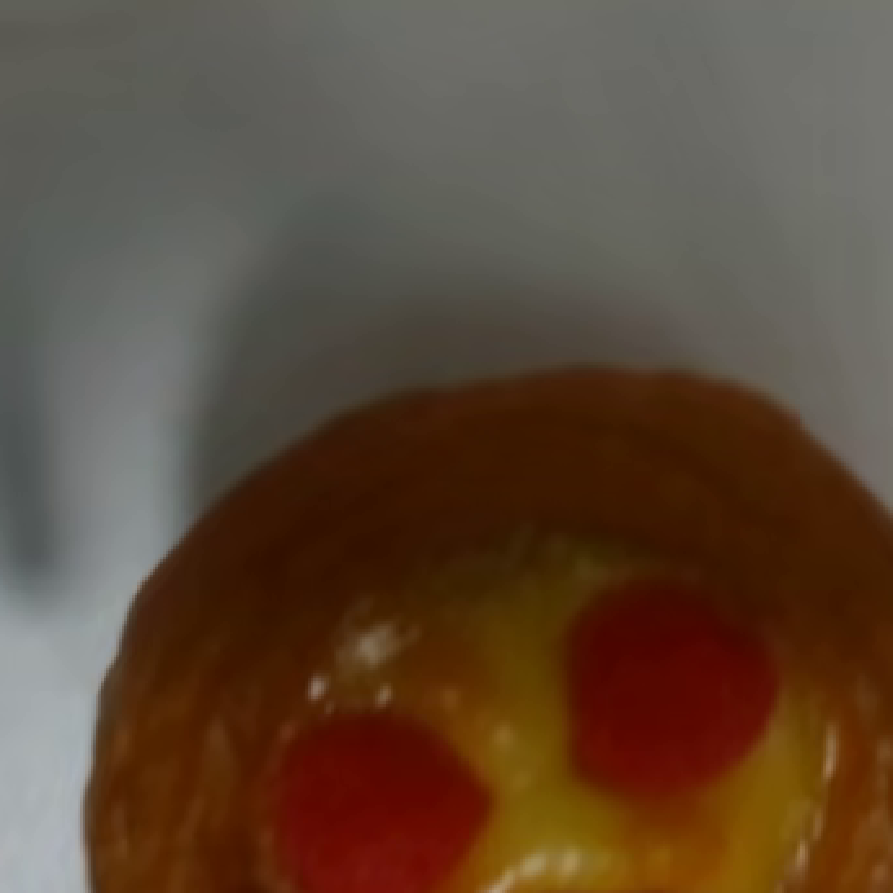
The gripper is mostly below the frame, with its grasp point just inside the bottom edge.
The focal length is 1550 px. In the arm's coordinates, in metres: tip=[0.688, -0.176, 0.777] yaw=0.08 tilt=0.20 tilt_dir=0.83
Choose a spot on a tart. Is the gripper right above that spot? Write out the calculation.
Tart: at (526, 738)
Spot straight below the gripper: (523, 876)
Offset right in the picture ≈ 0.000 m
Offset up in the picture ≈ 0.011 m
Picture right, in the arm's axes = (cos(yaw), sin(yaw)) = (cos(0.08), sin(0.08)) = (0.997, 0.080)
Picture up, in the arm's axes = (-sin(yaw), cos(yaw)) = (-0.080, 0.997)
Move = offset right × picture right + offset up × picture up = 0.000 × (0.997, 0.080) + 0.011 × (-0.080, 0.997) = (-0.001, 0.011) m
Goal = tip + move = (0.688, -0.176) + (-0.001, 0.011) = (0.687, -0.165) m
Distance to move = √((-0.001)² + 0.011²) = 0.011 m
Lined up (within 0.02 m)? 0.011 < 0.02, so yes
